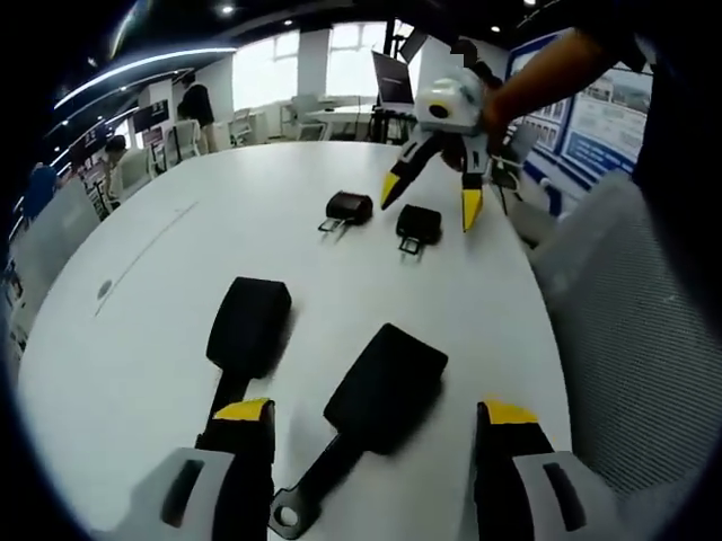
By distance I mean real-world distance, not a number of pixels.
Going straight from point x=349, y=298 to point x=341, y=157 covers 42.5 centimeters.
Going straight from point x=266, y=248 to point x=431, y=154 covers 23.5 centimeters.
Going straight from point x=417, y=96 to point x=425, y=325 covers 24.3 centimeters.
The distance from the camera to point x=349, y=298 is 20.1 centimeters.
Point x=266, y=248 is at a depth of 24.5 centimeters.
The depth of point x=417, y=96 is 19.7 centimeters.
